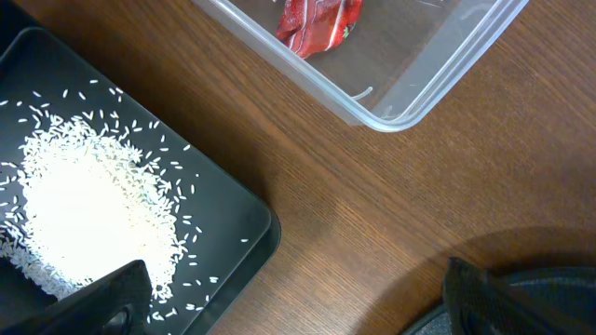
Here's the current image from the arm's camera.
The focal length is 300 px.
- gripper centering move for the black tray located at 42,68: 20.2 cm to the left and 3.9 cm up
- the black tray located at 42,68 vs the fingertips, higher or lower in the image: higher
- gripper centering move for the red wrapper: 1.4 cm to the right and 7.1 cm up
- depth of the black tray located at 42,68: 23.6 cm
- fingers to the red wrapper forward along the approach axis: 16.9 cm
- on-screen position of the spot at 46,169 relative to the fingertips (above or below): above
